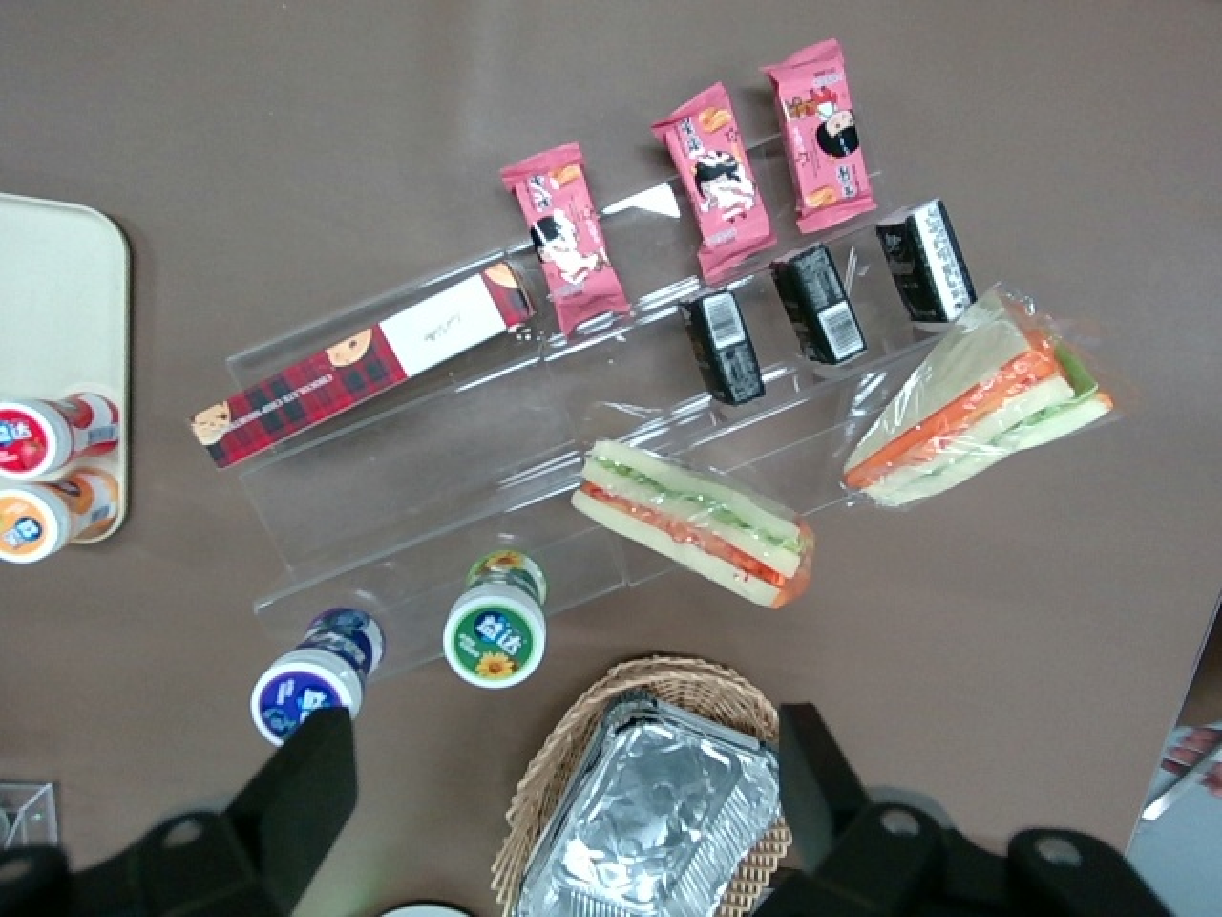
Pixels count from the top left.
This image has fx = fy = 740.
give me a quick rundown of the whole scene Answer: A clear tiered plastic rack on a brown surface has snacks on it, including pink packets, small black packs, a red plaid box, wrapped sandwiches and white-lidded bottles. A pale tray with two more bottles is at the left edge, and a basket of foil containers is at the bottom. Black gripper fingers reach in from the bottom of the frame.
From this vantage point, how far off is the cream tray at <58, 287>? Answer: About 22.1 inches from the camera.
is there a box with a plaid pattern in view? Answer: Yes, a red plaid one
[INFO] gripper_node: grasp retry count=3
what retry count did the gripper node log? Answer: 3 retries
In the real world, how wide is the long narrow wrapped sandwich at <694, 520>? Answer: It measures about 2.1 inches.
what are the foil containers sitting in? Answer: They're sitting in a woven wicker basket.
